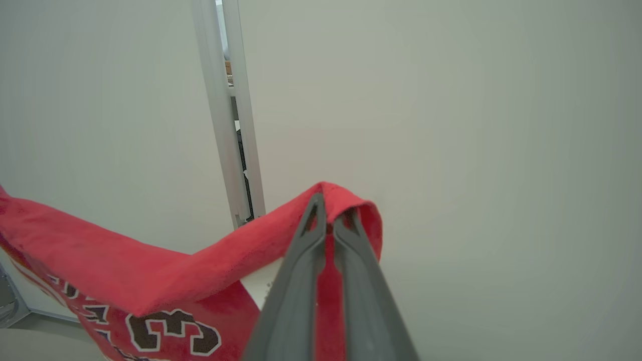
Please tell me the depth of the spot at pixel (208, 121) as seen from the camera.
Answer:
Roughly 48.1 cm.
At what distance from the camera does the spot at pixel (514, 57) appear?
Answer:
Roughly 38.0 cm.
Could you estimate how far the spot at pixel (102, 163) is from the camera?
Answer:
Roughly 54.6 cm.
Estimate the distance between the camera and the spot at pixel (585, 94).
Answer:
Roughly 37.8 cm.
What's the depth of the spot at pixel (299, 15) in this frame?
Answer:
Roughly 40.6 cm.
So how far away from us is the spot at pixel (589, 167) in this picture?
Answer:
Roughly 40.7 cm.
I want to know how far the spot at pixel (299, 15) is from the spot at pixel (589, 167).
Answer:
Roughly 56.0 cm.
